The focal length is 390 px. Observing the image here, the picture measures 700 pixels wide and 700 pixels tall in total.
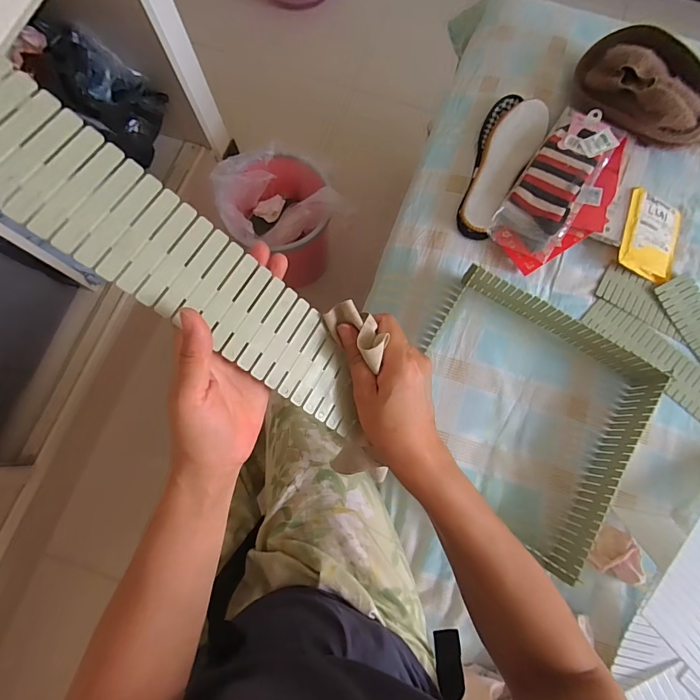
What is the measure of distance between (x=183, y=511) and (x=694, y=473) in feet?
2.232

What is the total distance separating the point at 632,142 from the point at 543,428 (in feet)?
1.599

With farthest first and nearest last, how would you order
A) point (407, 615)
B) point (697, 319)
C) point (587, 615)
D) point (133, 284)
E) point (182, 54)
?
point (182, 54) → point (697, 319) → point (587, 615) → point (407, 615) → point (133, 284)

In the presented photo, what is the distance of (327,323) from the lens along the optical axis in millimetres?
312

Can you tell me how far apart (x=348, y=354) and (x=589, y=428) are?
459 mm

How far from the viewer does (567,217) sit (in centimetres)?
58.6

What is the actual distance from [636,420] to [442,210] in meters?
0.428

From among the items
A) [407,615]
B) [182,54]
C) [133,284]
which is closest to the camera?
[133,284]

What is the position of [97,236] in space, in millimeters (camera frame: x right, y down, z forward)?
(-150, -67, 237)

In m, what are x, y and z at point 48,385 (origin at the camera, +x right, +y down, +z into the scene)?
(-0.700, 0.082, 0.929)

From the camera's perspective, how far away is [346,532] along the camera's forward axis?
1.579ft

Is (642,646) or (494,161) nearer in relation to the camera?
(642,646)

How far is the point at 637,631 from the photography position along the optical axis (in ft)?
1.588

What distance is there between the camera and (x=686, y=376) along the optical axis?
58.2 cm

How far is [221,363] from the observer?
0.285 metres

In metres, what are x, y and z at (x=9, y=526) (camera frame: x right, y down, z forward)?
(-0.735, 0.381, 0.865)

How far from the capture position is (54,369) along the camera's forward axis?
0.932 meters

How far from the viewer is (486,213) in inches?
24.59

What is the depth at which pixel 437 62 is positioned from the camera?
1414 mm

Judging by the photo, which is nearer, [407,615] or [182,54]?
[407,615]

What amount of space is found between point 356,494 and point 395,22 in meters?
1.608

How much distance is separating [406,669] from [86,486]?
0.969 m
